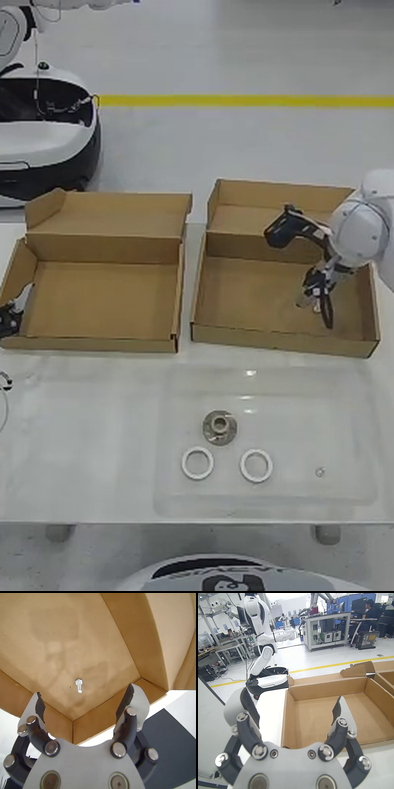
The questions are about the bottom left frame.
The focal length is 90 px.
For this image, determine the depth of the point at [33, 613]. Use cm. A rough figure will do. 10 cm
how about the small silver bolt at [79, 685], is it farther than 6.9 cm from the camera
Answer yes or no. Yes
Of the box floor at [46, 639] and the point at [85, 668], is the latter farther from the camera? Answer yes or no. Yes
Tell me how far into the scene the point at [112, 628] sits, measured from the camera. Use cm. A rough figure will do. 14 cm
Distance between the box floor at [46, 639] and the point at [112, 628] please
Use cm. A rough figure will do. 11 cm
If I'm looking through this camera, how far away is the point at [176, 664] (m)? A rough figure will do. 0.15 m
